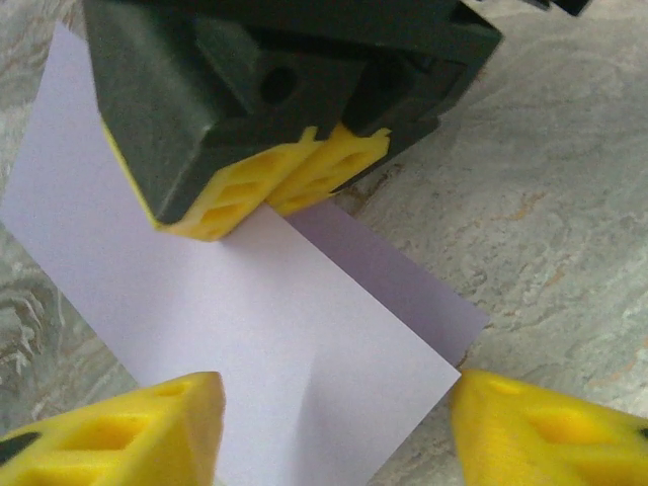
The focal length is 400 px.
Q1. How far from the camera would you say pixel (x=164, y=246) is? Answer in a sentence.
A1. The depth at pixel (x=164, y=246) is 13 cm.

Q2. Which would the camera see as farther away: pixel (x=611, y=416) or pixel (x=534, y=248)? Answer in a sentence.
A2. Of pixel (x=611, y=416) and pixel (x=534, y=248), the more distant from the viewpoint is pixel (x=534, y=248).

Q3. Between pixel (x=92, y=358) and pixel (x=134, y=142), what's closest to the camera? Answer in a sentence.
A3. Of pixel (x=92, y=358) and pixel (x=134, y=142), the one in front from the camera's view is pixel (x=134, y=142).

